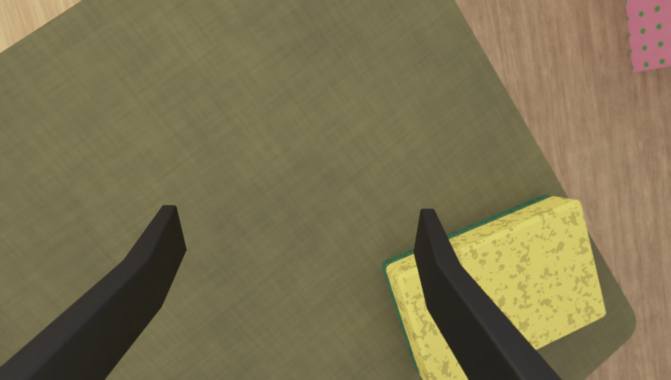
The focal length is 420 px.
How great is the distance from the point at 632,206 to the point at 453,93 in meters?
1.431

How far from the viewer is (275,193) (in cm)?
20.2

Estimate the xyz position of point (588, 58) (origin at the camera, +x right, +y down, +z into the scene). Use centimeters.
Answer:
(74.7, -38.9, 124.5)

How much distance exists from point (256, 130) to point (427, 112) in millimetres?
87

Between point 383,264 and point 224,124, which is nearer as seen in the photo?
point 224,124

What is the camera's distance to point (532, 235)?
0.678 feet

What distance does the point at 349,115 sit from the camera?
20.6 cm

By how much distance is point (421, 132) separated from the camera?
0.707ft

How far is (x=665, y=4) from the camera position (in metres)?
1.141

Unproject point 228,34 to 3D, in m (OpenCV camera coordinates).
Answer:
(-0.048, -0.070, 0.190)

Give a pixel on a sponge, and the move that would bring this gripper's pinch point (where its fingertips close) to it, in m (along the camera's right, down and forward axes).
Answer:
(515, 271), offset (0.099, 0.029, 0.086)

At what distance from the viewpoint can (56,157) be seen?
180mm

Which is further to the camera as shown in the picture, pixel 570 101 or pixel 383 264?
pixel 570 101

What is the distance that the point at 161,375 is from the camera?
0.654ft

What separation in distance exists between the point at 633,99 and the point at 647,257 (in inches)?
20.30

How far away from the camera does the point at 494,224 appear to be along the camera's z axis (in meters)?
0.216

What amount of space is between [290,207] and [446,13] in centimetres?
12.4

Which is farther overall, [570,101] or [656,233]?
[656,233]
